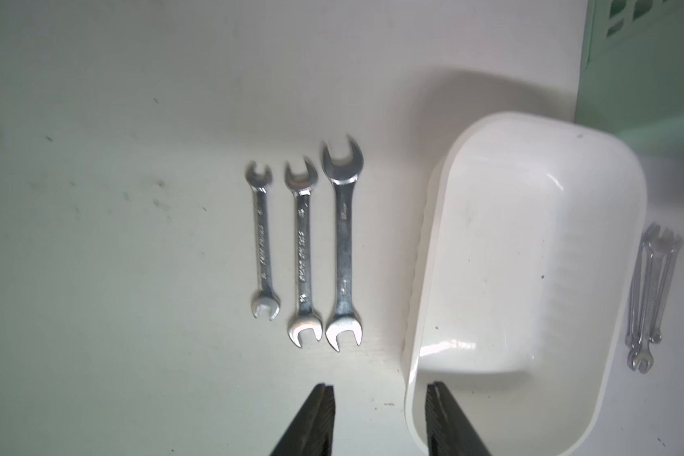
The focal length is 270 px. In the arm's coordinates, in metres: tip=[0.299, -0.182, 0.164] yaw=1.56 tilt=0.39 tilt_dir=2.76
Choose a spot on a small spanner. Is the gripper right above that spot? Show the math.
Small spanner: at (263, 300)
Spot straight below the gripper: (358, 281)
Gap right in the picture ≈ -0.083 m
Gap up in the picture ≈ -0.013 m
Picture right, in the arm's axes = (cos(yaw), sin(yaw)) = (cos(1.56), sin(1.56)) = (0.011, 1.000)
Picture up, in the arm's axes = (-sin(yaw), cos(yaw)) = (-1.000, 0.011)
Move = gap right × picture right + gap up × picture up = -0.083 × (0.011, 1.000) + (-0.013) × (-1.000, 0.011) = (0.012, -0.083) m
New position = tip + move = (0.299, -0.182) + (0.012, -0.083) = (0.311, -0.265) m
Length of the move = √(0.012² + (-0.083)²) = 0.084 m
Lined up (within 0.02 m)? 0.084 ≥ 0.02, so no
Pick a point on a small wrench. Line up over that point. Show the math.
Small wrench: at (678, 243)
Spot straight below the gripper: (358, 281)
Gap right in the picture ≈ 0.340 m
Gap up in the picture ≈ 0.027 m
Picture right, in the arm's axes = (cos(yaw), sin(yaw)) = (cos(1.56), sin(1.56)) = (0.011, 1.000)
Picture up, in the arm's axes = (-sin(yaw), cos(yaw)) = (-1.000, 0.011)
Move = gap right × picture right + gap up × picture up = 0.340 × (0.011, 1.000) + 0.027 × (-1.000, 0.011) = (-0.023, 0.340) m
New position = tip + move = (0.299, -0.182) + (-0.023, 0.340) = (0.276, 0.158) m
Length of the move = √((-0.023)² + 0.340²) = 0.341 m
Lined up already (within 0.02 m)? 0.341 ≥ 0.02, so no
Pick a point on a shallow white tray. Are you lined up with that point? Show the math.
Shallow white tray: at (537, 190)
Spot straight below the gripper: (358, 281)
Gap right in the picture ≈ 0.171 m
Gap up in the picture ≈ 0.078 m
Picture right, in the arm's axes = (cos(yaw), sin(yaw)) = (cos(1.56), sin(1.56)) = (0.011, 1.000)
Picture up, in the arm's axes = (-sin(yaw), cos(yaw)) = (-1.000, 0.011)
Move = gap right × picture right + gap up × picture up = 0.171 × (0.011, 1.000) + 0.078 × (-1.000, 0.011) = (-0.076, 0.172) m
New position = tip + move = (0.299, -0.182) + (-0.076, 0.172) = (0.223, -0.010) m
Length of the move = √((-0.076)² + 0.172²) = 0.188 m
Lined up (within 0.02 m)? 0.188 ≥ 0.02, so no
